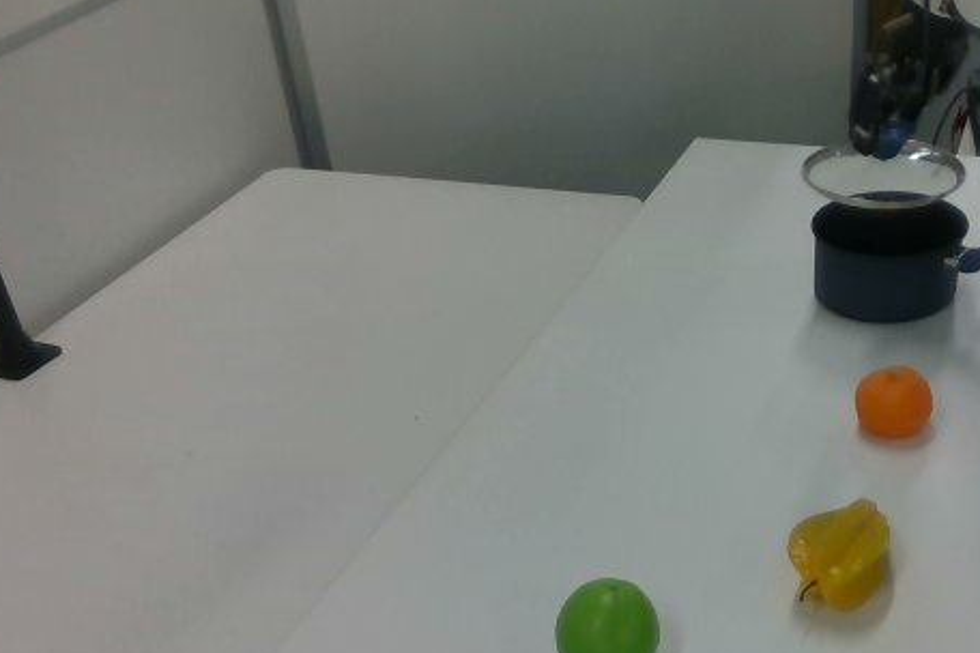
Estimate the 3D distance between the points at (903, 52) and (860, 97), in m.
0.06
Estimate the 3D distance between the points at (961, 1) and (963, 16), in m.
0.01
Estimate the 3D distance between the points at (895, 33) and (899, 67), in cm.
3.2
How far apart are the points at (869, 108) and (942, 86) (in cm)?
11.8
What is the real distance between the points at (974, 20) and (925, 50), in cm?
16.8
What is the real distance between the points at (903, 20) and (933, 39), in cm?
3.4
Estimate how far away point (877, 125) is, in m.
1.32
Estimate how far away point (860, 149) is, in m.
1.35
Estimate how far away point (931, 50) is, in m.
1.24
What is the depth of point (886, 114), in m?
1.31
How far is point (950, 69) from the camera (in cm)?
133.5
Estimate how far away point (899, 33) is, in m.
1.25
